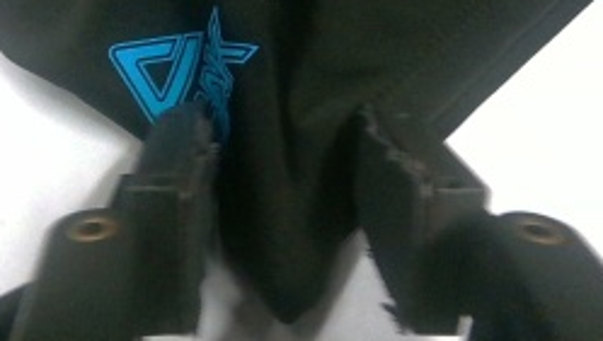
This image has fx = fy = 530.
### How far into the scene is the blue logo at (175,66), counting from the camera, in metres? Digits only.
0.091

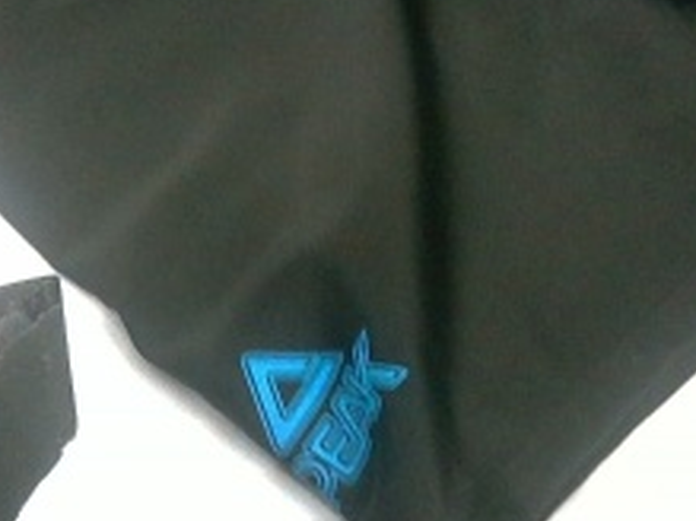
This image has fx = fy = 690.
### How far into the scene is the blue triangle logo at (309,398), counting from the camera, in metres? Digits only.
0.134

